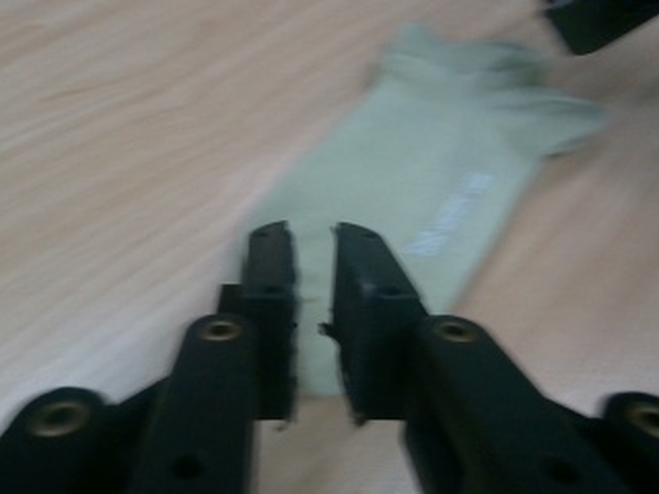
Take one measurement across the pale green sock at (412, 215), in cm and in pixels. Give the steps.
True span ≈ 8.1 cm
Edges: (323, 142), (475, 268)
Span in pixels = sqrt((475 - 323)^2 + (268 - 142)^2) = 197 px
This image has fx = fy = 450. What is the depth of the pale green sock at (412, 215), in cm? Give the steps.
Depth = focal length * true span / span in pixels = 450 * 8.1 / 197 = 18.5 cm
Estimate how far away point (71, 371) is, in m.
0.147
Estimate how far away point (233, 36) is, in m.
0.241
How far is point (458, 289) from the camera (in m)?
0.163
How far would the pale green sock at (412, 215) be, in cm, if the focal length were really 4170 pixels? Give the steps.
Depth = focal length * true span / span in pixels = 4170 * 8.1 / 197 = 171.5 cm
